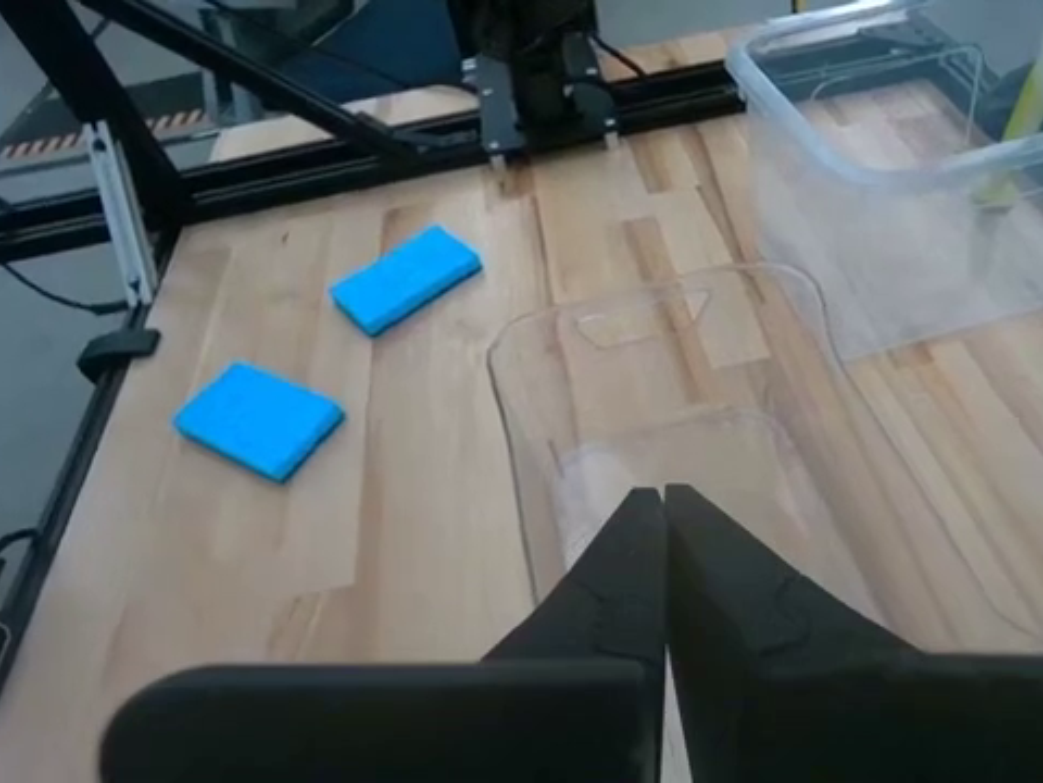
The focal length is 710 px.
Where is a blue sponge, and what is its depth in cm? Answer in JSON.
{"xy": [431, 262], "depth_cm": 55.0}
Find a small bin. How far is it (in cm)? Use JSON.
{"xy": [972, 194], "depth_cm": 36.0}
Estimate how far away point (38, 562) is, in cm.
42.7
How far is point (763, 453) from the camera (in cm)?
41.4
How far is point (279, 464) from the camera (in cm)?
43.9
